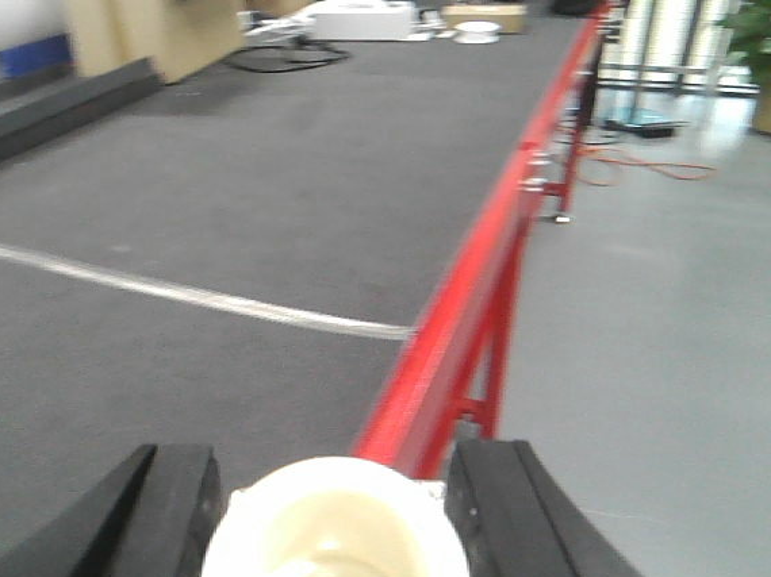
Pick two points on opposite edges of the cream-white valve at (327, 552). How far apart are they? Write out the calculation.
Actual size ~ 3.9 cm
Opposite edges: (207, 552), (464, 552)
Size in the image = 464 - 207 = 257 px
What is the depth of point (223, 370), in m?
0.686
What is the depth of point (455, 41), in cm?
200.3
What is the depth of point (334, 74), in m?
1.781
